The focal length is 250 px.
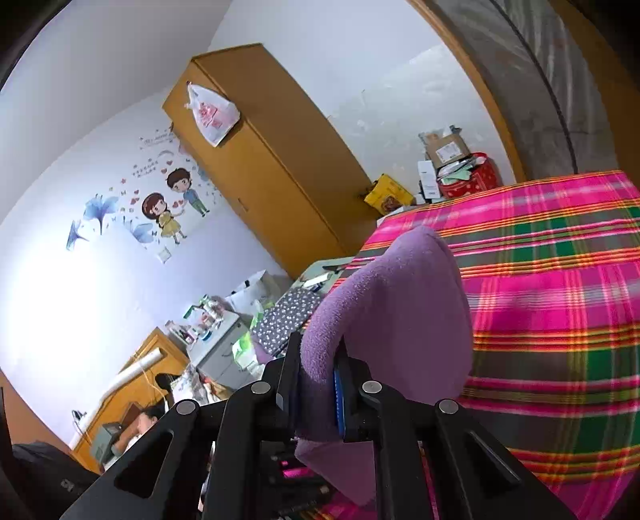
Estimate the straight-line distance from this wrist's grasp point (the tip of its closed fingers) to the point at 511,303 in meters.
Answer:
0.295

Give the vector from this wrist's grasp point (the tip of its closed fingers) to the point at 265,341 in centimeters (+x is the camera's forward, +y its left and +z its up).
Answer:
(63.5, 17.4, -17.7)

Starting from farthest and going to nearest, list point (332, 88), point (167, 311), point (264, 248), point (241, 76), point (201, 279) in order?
point (264, 248) > point (201, 279) > point (167, 311) > point (332, 88) > point (241, 76)

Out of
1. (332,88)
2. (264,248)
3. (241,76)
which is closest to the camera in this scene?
(241,76)

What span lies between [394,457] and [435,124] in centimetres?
146.1

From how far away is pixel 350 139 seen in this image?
4.816 feet

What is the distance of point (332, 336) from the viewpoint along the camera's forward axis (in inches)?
3.99

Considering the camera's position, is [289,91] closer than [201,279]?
Yes

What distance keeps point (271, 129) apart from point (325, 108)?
1.580 feet

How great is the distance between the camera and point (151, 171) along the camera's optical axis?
1.445m

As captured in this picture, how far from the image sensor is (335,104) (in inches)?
51.96

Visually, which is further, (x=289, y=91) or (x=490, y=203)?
(x=289, y=91)

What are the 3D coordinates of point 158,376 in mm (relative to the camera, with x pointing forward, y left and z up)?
(1291, 1077, -682)

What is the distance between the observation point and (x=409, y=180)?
1.430 metres

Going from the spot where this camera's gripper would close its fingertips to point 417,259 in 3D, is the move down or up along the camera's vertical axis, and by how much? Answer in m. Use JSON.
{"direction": "up", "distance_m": 0.046}

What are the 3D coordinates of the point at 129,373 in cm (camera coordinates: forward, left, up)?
(116.1, 124.5, -64.6)

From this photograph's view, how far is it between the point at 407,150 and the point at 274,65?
1.074 metres

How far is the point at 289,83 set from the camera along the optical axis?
49.91 inches

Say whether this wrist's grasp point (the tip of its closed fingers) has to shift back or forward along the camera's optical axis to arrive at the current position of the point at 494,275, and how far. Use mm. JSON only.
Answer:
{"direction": "forward", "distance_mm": 190}

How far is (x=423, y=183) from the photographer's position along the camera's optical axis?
123.3cm

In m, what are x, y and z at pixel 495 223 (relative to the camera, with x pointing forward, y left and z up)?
(0.401, -0.357, 0.105)

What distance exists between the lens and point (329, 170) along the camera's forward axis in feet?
4.608

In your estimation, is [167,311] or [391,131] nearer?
[391,131]

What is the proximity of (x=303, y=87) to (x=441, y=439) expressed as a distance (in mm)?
1834

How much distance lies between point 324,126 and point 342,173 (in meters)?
0.352

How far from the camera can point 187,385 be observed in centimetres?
115.7

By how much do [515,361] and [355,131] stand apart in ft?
5.171
